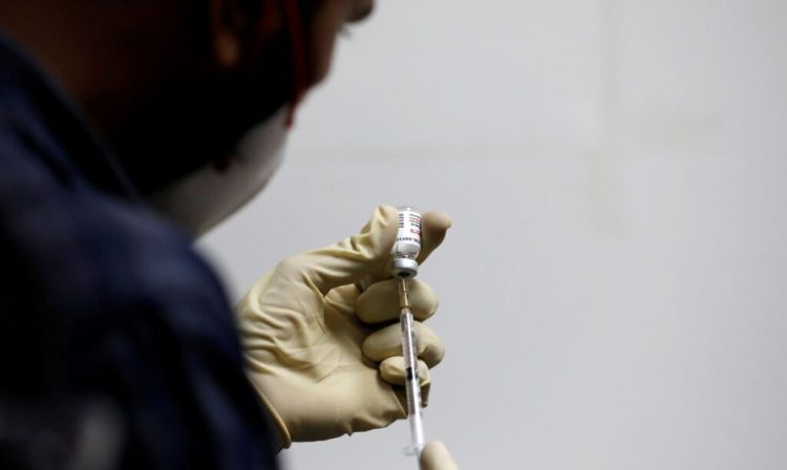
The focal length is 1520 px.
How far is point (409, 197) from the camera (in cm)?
121.5
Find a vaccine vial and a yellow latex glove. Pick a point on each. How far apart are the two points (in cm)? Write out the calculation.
Vaccine vial: at (406, 243), depth: about 101.7 cm
Yellow latex glove: at (337, 334), depth: about 105.7 cm
Difference in the image plane: about 7.9 cm
Depth difference = 105.7 - 101.7 = 4.0 cm
Distance = sqrt(difference in the image plane^2 + depth difference^2) = sqrt(7.9^2 + 4.0^2) = 8.9 cm
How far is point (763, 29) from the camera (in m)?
1.279
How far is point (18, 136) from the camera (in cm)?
59.8
